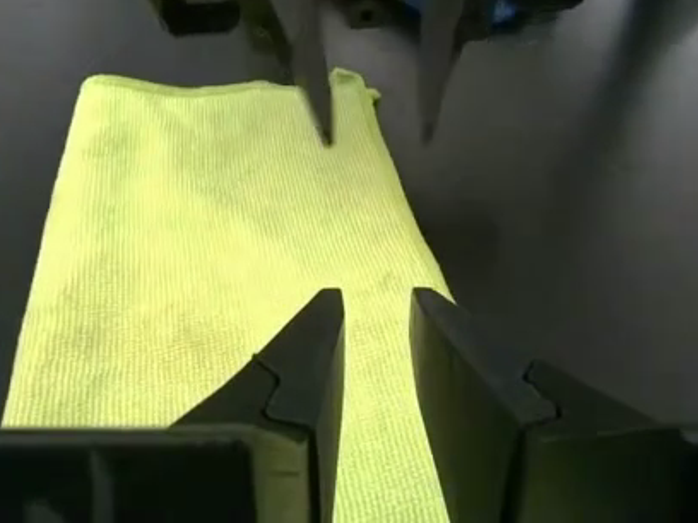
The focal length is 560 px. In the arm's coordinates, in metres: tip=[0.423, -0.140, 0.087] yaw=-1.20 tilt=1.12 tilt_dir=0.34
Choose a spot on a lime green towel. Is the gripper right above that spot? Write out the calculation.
Lime green towel: at (218, 216)
Spot straight below the gripper: (344, 470)
Offset right in the picture ≈ -0.053 m
Offset up in the picture ≈ 0.106 m
Picture right, in the arm's axes = (cos(yaw), sin(yaw)) = (cos(-1.20), sin(-1.20)) = (0.362, -0.932)
Picture up, in the arm's axes = (-sin(yaw), cos(yaw)) = (0.932, 0.362)
Move = offset right * picture right + offset up * picture up = -0.053 * (0.362, -0.932) + 0.106 * (0.932, 0.362) = (0.080, 0.088) m
Target = tip + move = (0.423, -0.140) + (0.080, 0.088) = (0.503, -0.052) m
Distance to move = sqrt(0.080^2 + 0.088^2) = 0.119 m
Lined up (within 0.02 m)? 0.119 >= 0.02, so no
